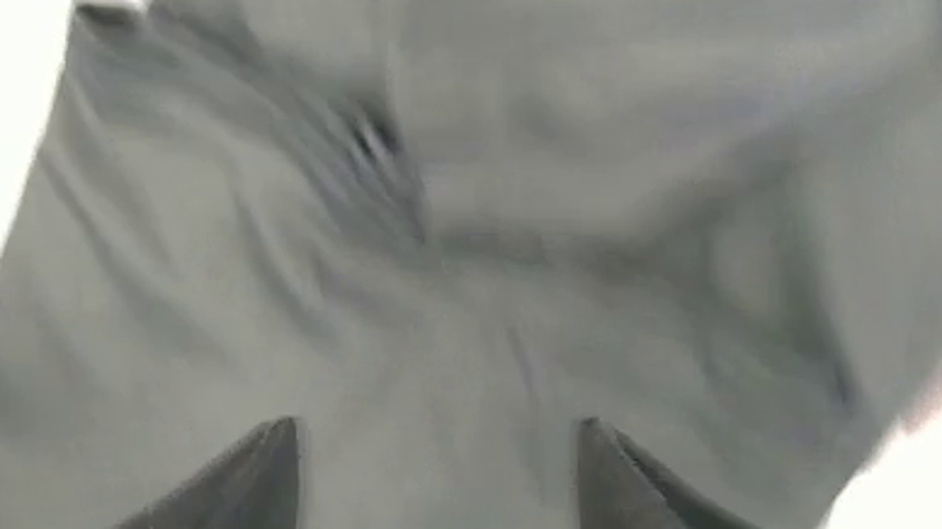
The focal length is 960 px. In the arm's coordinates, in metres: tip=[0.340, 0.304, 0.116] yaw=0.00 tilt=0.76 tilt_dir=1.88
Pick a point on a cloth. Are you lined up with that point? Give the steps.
Cloth: pixel (644, 81)
Spot straight below the gripper: (551, 337)
Error right in the image ≈ 0.022 m
Error up in the image ≈ 0.063 m
Image right, in the arm's axes = (cos(yaw), sin(yaw)) = (cos(0.00), sin(0.00)) = (1.000, 0.000)
Image up, in the arm's axes = (-sin(yaw), cos(yaw)) = (0.000, 1.000)
Move = error right × image right + error up × image up = 0.022 × (1.000, 0.000) + 0.063 × (0.000, 1.000) = (0.022, 0.063) m
New position = tip + move = (0.340, 0.304) + (0.022, 0.063) = (0.362, 0.367) m
Distance to move = √(0.022² + 0.063²) = 0.067 m
Lined up (within 0.02 m)? 0.067 ≥ 0.02, so no
